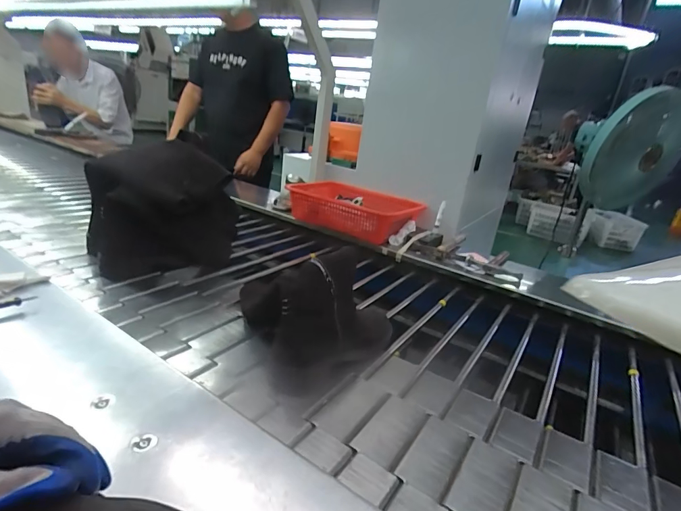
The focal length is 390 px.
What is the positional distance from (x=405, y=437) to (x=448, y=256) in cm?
67.5

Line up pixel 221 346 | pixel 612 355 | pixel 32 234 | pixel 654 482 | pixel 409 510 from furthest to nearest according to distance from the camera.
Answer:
pixel 32 234 → pixel 612 355 → pixel 221 346 → pixel 654 482 → pixel 409 510

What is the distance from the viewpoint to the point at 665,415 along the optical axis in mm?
925

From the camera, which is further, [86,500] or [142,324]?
[142,324]

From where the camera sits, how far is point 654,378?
90.0 cm

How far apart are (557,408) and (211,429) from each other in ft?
3.112

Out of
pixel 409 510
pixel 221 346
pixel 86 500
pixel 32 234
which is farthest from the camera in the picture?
pixel 32 234

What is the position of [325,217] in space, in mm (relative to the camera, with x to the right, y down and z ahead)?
(-49, -121, 1265)

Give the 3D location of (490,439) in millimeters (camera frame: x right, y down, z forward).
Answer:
(208, 254, 544)

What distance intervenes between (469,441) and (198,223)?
25.94 inches

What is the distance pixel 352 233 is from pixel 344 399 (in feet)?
2.325

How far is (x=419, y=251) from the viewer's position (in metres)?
1.156

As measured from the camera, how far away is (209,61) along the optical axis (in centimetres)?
223.6

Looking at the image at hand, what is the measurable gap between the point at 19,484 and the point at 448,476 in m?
0.420

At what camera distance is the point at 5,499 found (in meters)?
0.251

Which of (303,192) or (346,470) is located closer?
(346,470)

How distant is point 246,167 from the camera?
203.7 centimetres

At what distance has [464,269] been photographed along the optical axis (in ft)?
3.564

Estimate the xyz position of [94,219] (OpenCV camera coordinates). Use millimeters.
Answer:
(-545, -80, 870)

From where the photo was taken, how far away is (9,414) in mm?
279

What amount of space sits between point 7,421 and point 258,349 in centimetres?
41.4

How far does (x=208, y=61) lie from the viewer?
224.9 centimetres

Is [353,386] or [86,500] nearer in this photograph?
[86,500]
